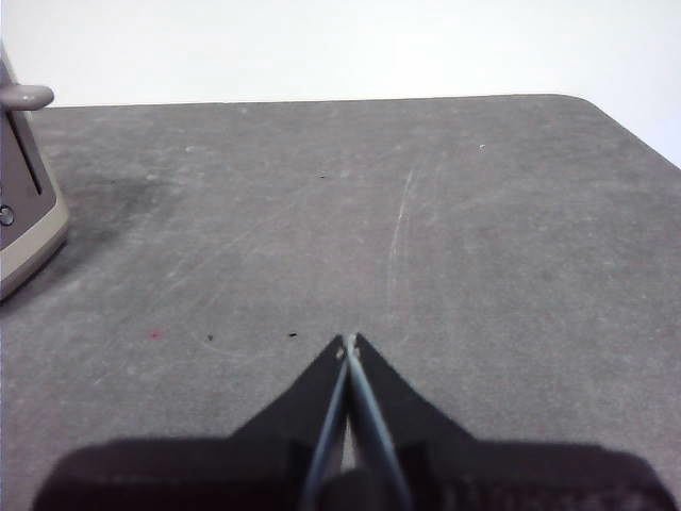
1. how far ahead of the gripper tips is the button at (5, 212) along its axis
About 20.8 cm.
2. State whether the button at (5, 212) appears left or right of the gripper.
Left.
